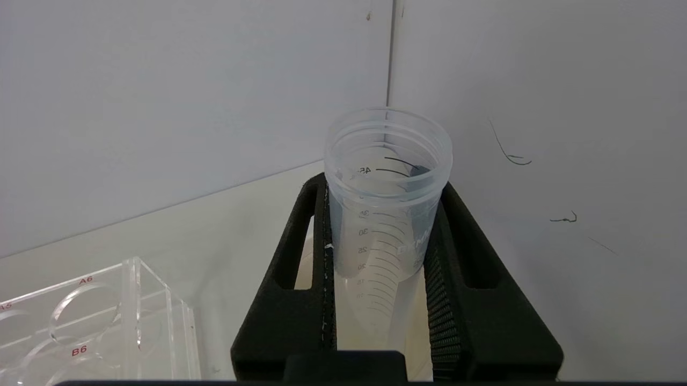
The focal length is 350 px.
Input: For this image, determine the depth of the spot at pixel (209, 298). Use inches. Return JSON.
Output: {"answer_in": 9.5}
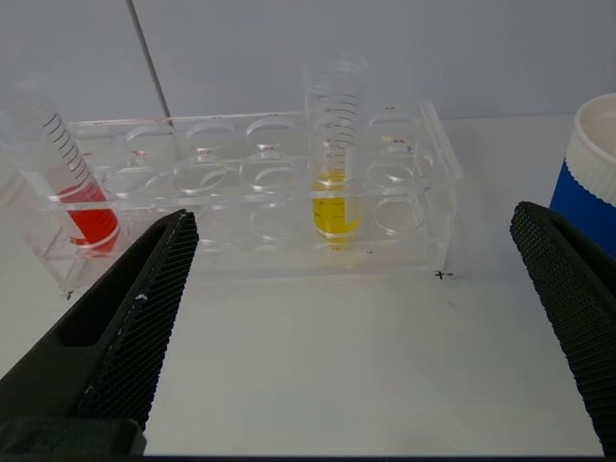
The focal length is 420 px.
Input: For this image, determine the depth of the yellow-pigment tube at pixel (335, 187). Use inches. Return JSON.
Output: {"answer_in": 8.5}
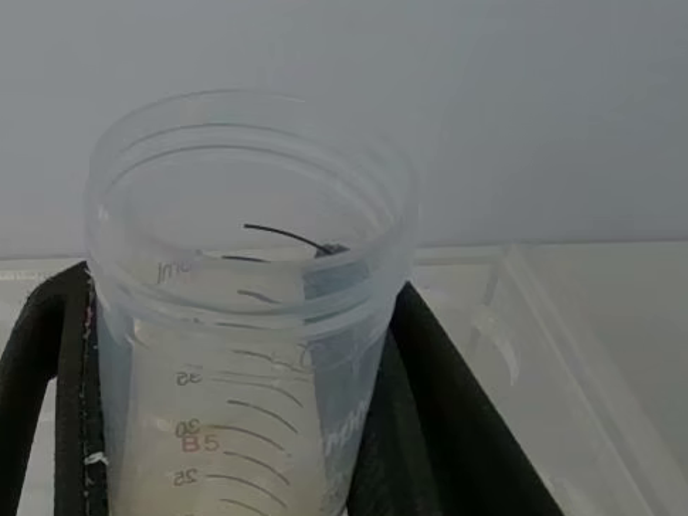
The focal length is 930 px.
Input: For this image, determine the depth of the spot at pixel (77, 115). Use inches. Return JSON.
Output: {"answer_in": 9.5}
